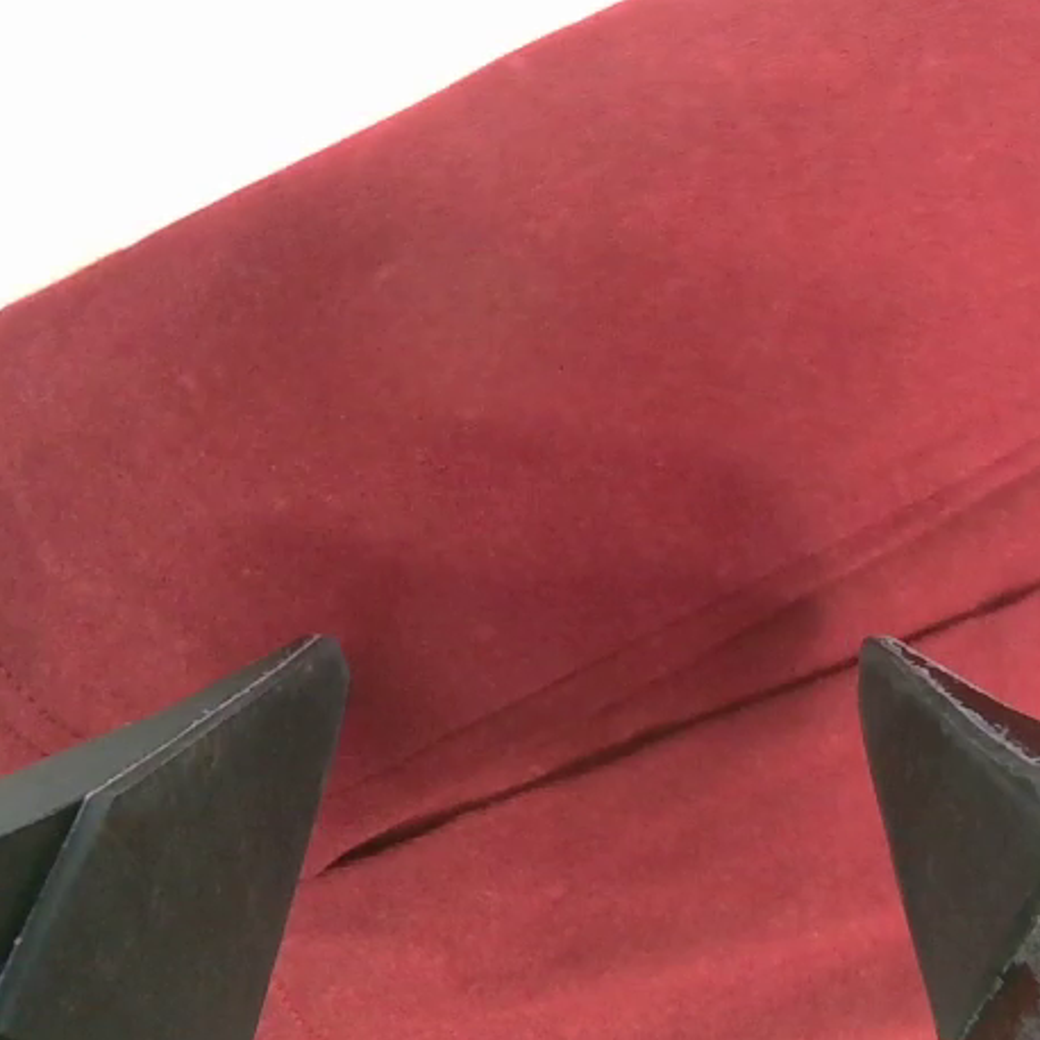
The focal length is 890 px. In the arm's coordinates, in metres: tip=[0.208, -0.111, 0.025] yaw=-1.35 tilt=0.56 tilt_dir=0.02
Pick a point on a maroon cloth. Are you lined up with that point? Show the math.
Maroon cloth: pixel (820, 303)
Where the gripper would land: (590, 620)
Offset right in the picture ≈ 0.039 m
Offset up in the picture ≈ 0.057 m
Picture right, in the arm's axes = (cos(yaw), sin(yaw)) = (cos(-1.35), sin(-1.35)) = (0.219, -0.976)
Picture up, in the arm's axes = (-sin(yaw), cos(yaw)) = (0.976, 0.219)
Move = offset right * picture right + offset up * picture up = 0.039 * (0.219, -0.976) + 0.057 * (0.976, 0.219) = (0.064, -0.026) m
Target = tip + move = (0.208, -0.111) + (0.064, -0.026) = (0.272, -0.137) m
Distance to move = sqrt(0.064^2 + (-0.026)^2) = 0.069 m
Lined up (within 0.02 m)? 0.069 >= 0.02, so no
